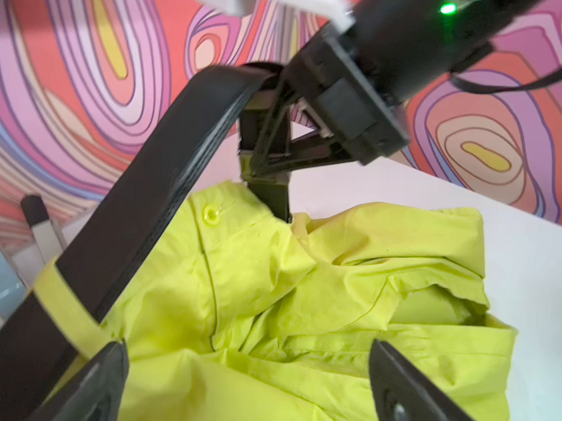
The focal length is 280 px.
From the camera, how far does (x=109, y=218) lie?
0.13m

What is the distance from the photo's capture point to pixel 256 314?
0.929ft

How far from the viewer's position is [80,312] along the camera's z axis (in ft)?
0.38

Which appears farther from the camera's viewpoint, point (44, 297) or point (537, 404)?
point (537, 404)

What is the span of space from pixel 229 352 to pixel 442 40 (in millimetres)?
265

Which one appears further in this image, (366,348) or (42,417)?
(366,348)

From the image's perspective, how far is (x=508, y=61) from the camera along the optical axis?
549mm

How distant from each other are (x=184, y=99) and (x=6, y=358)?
0.14 m

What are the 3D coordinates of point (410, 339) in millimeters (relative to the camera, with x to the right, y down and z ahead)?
(122, 116, 295)

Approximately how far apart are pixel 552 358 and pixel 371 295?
267mm

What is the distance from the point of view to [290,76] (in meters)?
0.15

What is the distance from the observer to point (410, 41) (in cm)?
13.7

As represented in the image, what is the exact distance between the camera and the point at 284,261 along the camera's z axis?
24.7 cm

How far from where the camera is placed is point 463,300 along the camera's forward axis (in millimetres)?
368

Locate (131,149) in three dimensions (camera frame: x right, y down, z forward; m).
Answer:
(-0.295, -0.113, 0.513)

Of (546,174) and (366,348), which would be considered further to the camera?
(546,174)

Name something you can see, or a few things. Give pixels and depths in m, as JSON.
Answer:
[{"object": "belt", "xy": [145, 195], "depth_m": 0.130}]

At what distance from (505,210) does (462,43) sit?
573 mm
